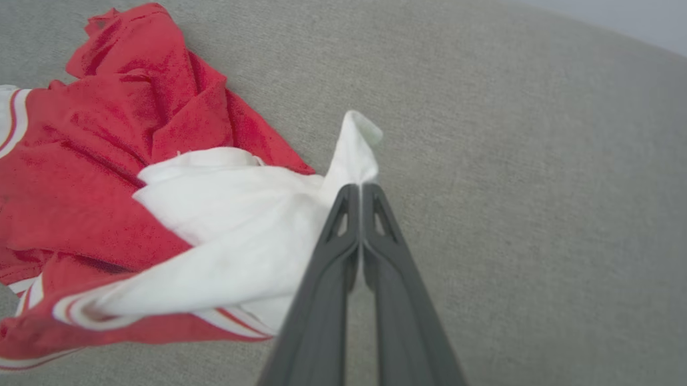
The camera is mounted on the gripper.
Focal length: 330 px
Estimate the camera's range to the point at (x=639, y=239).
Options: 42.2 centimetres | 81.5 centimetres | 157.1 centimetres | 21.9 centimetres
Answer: 21.9 centimetres
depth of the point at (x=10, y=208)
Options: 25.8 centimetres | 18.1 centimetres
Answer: 18.1 centimetres
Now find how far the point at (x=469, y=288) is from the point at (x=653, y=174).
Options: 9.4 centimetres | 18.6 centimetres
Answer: 18.6 centimetres
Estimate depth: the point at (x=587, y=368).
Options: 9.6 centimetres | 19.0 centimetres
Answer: 19.0 centimetres
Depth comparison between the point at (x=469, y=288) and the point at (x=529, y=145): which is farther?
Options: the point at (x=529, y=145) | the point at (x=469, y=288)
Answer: the point at (x=529, y=145)
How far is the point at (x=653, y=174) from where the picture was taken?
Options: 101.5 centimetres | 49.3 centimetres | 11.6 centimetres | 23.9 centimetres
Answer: 23.9 centimetres
